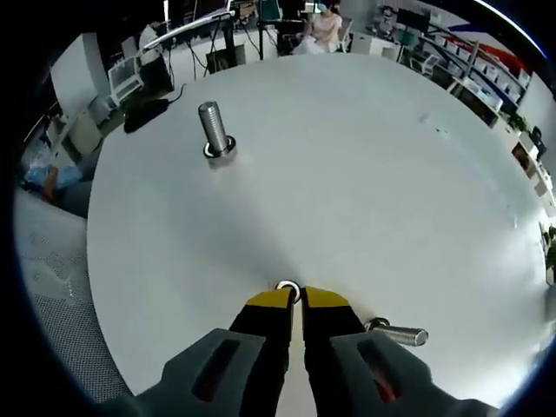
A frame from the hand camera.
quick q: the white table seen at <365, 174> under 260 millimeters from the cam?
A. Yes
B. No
A
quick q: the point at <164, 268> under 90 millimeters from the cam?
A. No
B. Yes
A
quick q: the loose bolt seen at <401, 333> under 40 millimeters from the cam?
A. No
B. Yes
A
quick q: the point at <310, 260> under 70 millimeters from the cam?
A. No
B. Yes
A
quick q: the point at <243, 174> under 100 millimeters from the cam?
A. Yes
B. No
B
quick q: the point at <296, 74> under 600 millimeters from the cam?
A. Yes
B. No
A
